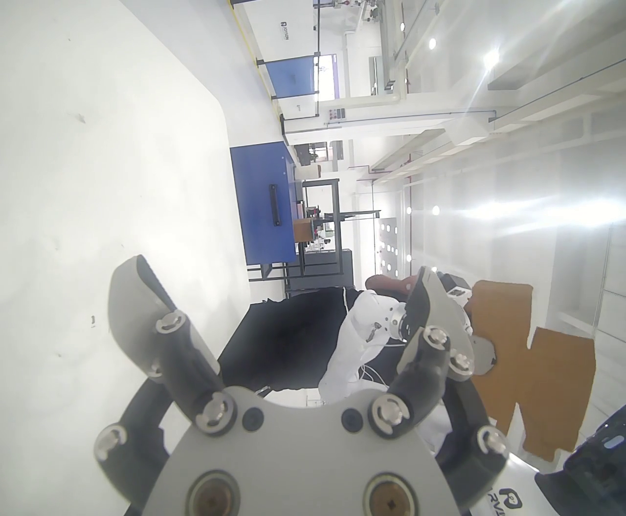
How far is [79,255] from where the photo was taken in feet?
0.716

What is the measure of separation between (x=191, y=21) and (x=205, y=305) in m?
2.638

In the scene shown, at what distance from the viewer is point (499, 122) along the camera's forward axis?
445.2 cm

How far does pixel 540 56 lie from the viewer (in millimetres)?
3387

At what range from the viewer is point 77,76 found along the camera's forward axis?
0.217 meters

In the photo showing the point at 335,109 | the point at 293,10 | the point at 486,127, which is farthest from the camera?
the point at 335,109

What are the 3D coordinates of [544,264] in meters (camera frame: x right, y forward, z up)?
(4.138, 3.791, -0.104)

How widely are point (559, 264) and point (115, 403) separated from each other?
5.535 m

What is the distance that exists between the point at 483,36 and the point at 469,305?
6.112 m

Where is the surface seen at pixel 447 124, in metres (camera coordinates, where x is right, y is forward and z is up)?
(3.379, 5.332, 3.144)

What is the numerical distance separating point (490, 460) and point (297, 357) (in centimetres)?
86.4

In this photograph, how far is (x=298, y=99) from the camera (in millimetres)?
5264

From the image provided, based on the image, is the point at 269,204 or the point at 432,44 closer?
the point at 269,204

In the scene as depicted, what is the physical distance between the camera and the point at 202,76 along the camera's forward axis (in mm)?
2060

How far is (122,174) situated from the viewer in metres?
0.281

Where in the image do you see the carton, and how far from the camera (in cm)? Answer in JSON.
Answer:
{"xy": [542, 377], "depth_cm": 28.8}

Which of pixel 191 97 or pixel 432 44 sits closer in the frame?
pixel 191 97

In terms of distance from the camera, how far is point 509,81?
4.123 m
